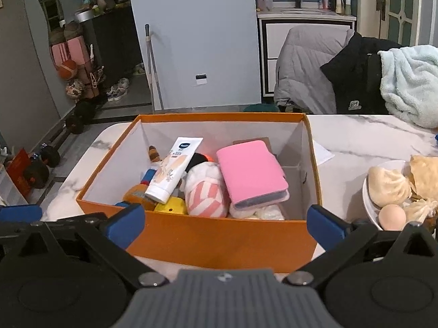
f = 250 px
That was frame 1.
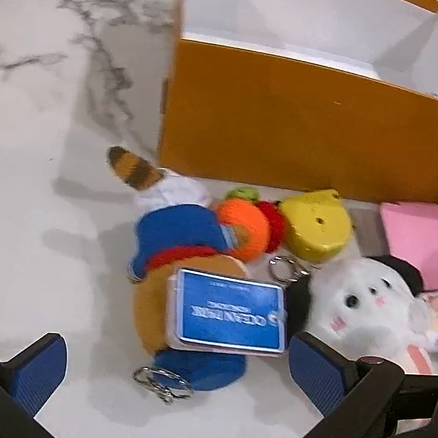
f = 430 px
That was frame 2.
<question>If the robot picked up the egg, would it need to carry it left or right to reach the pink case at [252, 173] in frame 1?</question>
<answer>left</answer>
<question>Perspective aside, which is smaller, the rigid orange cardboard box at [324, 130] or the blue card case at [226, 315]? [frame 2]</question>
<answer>blue card case</answer>
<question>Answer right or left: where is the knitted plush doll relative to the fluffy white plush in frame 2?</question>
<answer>left</answer>
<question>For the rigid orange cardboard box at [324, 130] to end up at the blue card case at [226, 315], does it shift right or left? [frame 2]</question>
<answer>left</answer>
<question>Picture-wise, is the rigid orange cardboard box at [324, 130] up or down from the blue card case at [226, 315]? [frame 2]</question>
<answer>up</answer>
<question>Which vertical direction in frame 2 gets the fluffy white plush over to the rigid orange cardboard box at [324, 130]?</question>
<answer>up</answer>
